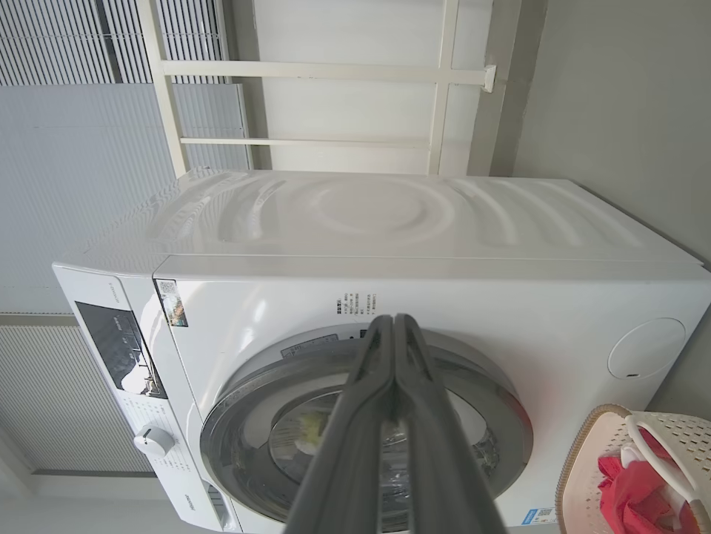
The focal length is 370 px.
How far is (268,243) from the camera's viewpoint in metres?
0.452

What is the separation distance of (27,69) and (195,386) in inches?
42.56

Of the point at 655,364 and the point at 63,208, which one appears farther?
the point at 63,208

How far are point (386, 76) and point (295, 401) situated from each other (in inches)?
33.92

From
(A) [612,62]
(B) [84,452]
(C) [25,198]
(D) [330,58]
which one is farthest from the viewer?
(B) [84,452]

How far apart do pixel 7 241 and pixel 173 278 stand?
4.189 ft

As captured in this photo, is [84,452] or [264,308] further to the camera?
[84,452]

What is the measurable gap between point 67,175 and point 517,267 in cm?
130.0

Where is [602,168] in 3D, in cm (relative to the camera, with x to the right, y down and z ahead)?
(44.5, -17.7, 61.5)

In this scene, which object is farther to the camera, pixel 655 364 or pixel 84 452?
pixel 84 452

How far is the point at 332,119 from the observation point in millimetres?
1062

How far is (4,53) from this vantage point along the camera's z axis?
0.963 metres

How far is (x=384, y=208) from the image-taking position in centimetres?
53.0

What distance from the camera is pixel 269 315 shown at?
0.418 metres

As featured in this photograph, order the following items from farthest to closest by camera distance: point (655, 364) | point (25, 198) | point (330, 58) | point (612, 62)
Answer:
point (25, 198) → point (330, 58) → point (612, 62) → point (655, 364)

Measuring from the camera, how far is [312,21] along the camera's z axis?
947mm

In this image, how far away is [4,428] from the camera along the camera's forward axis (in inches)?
66.61

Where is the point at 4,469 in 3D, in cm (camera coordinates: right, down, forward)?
(-161.9, 93.5, 167.6)

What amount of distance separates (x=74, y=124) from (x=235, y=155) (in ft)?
1.466

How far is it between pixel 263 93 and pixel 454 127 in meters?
0.564

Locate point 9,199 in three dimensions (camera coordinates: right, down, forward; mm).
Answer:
(-1083, -213, 1159)

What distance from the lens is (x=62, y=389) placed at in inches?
60.49

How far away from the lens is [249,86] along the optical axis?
3.366 ft
